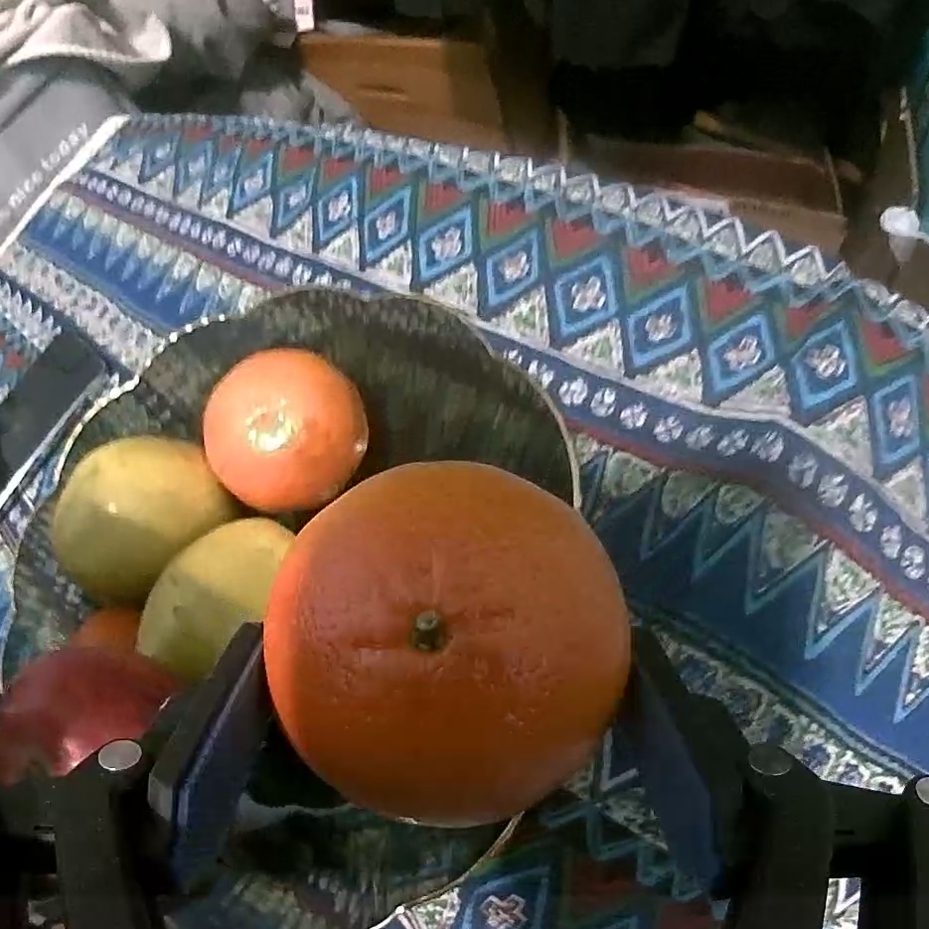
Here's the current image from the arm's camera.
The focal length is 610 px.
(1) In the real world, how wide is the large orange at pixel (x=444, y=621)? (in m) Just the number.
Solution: 0.061
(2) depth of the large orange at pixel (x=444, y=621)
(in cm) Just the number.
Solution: 8.8
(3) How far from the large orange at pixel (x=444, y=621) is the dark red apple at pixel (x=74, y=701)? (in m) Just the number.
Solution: 0.100
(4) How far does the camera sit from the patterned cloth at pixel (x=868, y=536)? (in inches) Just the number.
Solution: 6.6
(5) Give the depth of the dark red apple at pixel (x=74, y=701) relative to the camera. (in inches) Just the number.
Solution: 4.8
